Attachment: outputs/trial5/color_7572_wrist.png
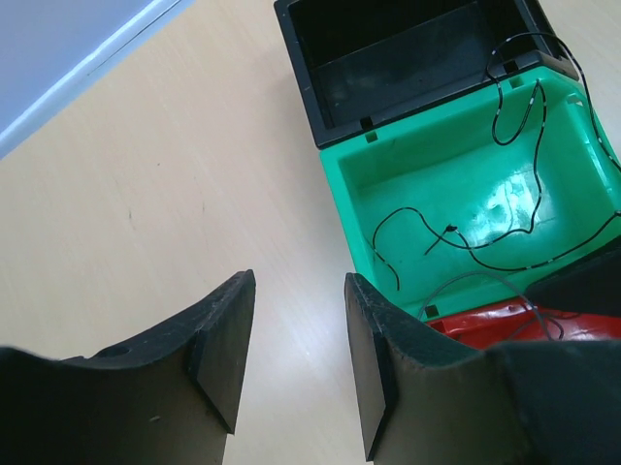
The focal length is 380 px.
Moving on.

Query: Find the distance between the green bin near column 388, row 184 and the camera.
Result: approx. 30.5 centimetres
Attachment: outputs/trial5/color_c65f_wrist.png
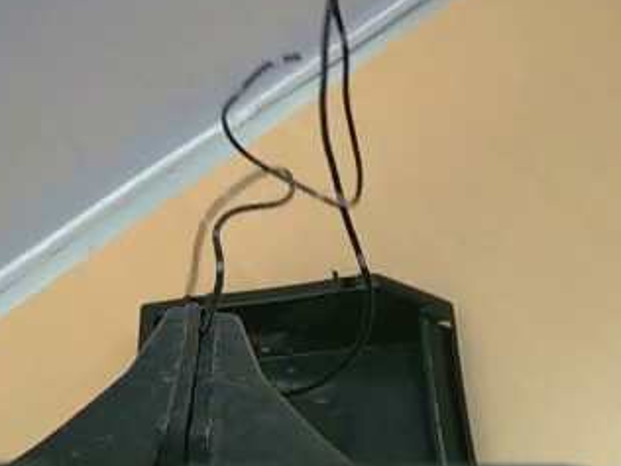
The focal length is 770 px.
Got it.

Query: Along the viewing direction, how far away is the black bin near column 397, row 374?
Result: approx. 47.7 centimetres
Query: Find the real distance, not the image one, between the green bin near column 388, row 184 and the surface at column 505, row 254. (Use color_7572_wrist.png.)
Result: approx. 10.2 centimetres
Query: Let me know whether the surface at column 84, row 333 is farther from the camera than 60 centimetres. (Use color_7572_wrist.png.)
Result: no
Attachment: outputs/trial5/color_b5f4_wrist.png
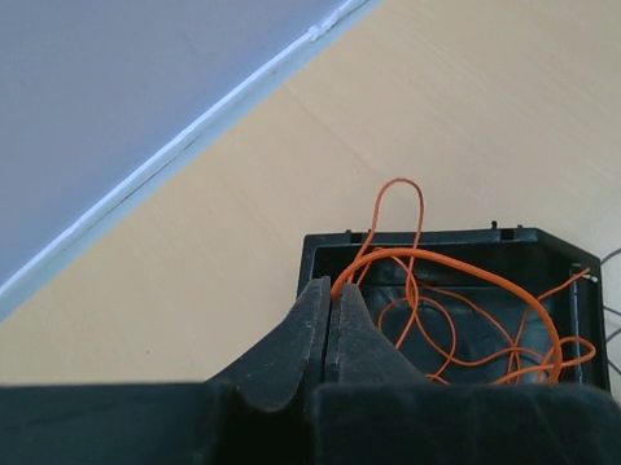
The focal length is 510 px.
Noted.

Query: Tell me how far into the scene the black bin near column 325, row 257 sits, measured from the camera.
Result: approx. 31.8 centimetres
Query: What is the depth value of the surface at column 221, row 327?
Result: approx. 40.6 centimetres
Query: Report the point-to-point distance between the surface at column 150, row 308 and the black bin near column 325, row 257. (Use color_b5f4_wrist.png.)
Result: approx. 19.1 centimetres
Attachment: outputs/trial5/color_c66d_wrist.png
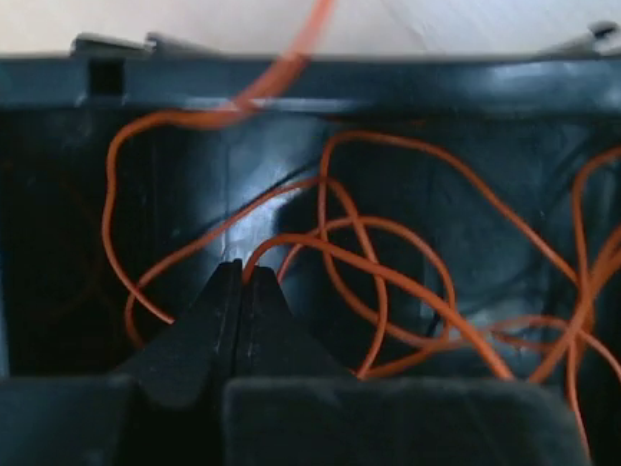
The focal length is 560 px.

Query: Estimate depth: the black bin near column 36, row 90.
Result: approx. 9.8 centimetres
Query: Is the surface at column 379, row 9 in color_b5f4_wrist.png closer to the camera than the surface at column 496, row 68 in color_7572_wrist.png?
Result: no
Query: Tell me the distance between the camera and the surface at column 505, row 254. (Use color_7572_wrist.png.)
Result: approx. 27.7 centimetres
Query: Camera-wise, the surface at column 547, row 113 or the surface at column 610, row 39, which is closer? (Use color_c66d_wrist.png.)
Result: the surface at column 547, row 113
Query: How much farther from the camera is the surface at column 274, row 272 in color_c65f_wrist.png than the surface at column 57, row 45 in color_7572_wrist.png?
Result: 14.2 centimetres
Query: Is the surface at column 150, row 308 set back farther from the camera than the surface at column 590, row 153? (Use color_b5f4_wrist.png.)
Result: yes
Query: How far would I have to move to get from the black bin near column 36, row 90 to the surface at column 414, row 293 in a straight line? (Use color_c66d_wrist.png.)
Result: approx. 11.9 centimetres
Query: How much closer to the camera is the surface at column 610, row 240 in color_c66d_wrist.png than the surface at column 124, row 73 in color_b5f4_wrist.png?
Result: 27.2 centimetres
